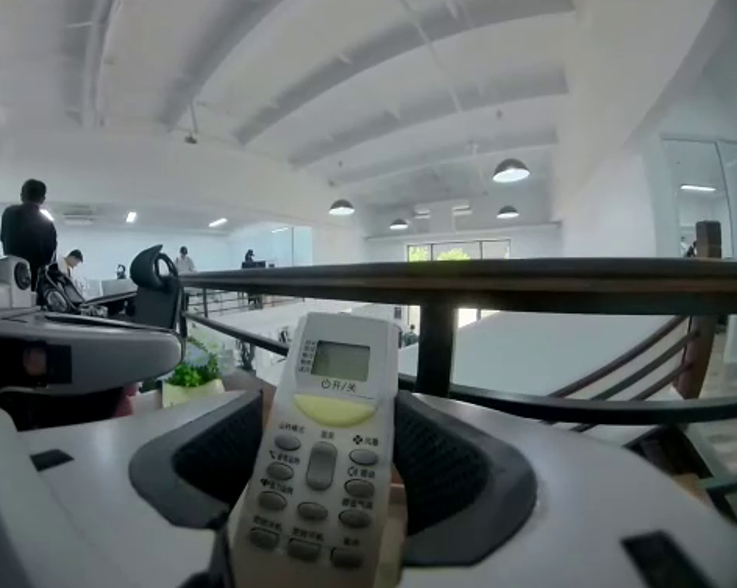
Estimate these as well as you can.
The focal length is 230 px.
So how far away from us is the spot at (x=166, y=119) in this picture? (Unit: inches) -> About 94.9 inches from the camera.
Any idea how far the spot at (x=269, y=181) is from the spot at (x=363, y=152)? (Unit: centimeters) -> Roughly 218.9 centimeters in a straight line.
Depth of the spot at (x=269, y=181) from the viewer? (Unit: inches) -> I'd say 181.0 inches.
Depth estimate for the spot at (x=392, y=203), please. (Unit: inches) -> It's about 252.4 inches away.
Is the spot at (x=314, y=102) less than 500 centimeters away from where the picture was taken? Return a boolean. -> True
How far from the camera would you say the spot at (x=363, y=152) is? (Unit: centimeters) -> Estimated at 469.4 centimeters.
